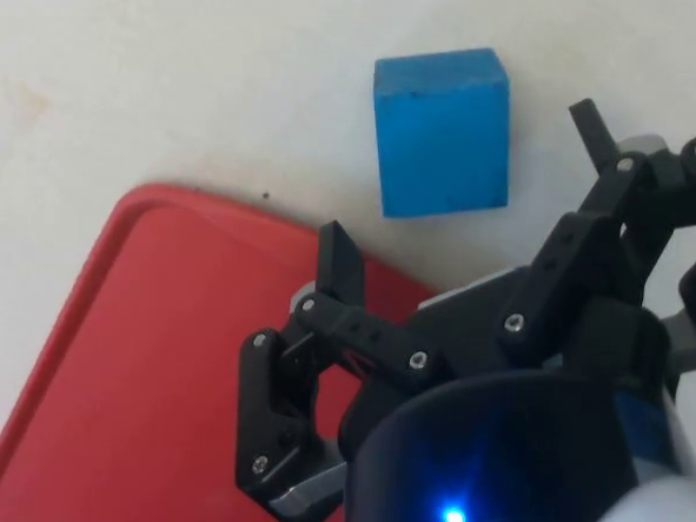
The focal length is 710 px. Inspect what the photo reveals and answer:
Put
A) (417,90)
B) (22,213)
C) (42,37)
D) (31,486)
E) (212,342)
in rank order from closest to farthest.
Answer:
1. (417,90)
2. (42,37)
3. (22,213)
4. (212,342)
5. (31,486)

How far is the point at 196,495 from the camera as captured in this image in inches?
16.71

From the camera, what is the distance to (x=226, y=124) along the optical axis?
315 mm

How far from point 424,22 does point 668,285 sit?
0.17 metres

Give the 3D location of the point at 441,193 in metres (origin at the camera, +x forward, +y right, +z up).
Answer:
(0.272, 0.035, 0.026)

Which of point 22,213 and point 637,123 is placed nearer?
point 637,123

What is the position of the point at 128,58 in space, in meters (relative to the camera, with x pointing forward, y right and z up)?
(0.303, -0.091, 0.084)

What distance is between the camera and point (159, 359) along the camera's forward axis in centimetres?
37.7

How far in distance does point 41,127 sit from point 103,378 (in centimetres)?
13.7

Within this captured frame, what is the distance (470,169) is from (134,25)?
0.488 ft

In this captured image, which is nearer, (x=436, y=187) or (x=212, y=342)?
(x=436, y=187)

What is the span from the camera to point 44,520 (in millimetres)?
438

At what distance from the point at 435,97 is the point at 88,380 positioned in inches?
9.67

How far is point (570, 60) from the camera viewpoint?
296mm

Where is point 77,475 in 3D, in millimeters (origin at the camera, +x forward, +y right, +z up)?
(419, -157, -124)

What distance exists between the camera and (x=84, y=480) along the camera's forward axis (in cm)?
42.1

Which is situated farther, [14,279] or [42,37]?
[14,279]

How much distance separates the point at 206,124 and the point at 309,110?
0.149 ft

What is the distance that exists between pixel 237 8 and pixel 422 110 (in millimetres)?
92

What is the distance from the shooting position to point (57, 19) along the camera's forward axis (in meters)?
0.30

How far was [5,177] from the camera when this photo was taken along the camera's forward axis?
33.2 cm

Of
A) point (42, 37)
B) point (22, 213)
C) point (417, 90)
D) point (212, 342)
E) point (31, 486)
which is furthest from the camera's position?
point (31, 486)

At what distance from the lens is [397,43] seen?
295 millimetres
